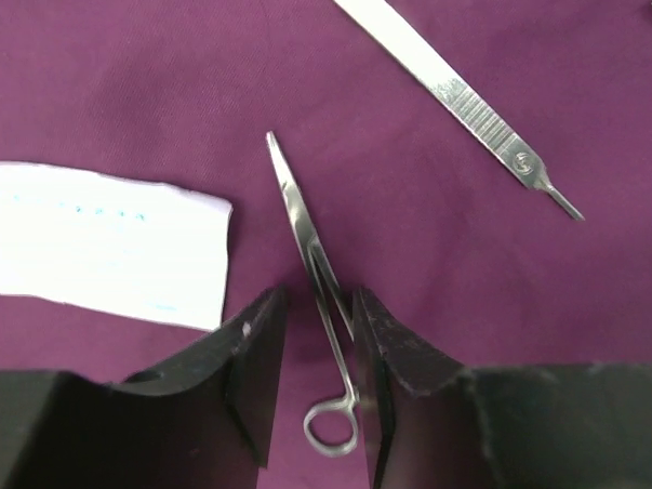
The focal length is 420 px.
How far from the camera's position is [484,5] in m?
0.114

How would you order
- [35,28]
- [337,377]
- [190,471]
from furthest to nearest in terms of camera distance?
[337,377]
[35,28]
[190,471]

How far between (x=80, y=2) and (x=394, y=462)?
134mm

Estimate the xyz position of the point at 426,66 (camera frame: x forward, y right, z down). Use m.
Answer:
(0.119, 0.029, -0.050)

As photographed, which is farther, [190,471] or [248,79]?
[248,79]

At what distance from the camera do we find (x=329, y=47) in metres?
0.118

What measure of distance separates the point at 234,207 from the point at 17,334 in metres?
0.092

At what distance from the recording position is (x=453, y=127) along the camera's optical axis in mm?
125

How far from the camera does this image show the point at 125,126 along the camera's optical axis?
12.5 centimetres

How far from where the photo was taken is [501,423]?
3.1 centimetres

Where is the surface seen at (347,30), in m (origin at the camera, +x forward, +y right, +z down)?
(0.116, 0.006, -0.059)

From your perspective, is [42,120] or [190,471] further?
[42,120]

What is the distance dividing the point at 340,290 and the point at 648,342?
115mm

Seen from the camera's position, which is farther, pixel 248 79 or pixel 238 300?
pixel 238 300

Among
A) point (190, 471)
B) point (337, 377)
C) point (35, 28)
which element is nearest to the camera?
point (190, 471)

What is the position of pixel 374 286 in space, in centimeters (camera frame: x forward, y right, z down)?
(14.3, 1.6, 1.4)

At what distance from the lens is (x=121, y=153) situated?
127 mm

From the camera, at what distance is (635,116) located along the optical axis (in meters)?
0.124

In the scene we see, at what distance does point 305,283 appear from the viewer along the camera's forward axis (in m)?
0.142

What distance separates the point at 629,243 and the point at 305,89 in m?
0.117

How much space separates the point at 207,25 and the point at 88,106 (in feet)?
0.138

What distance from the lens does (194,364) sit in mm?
81

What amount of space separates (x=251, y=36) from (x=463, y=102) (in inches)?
2.48
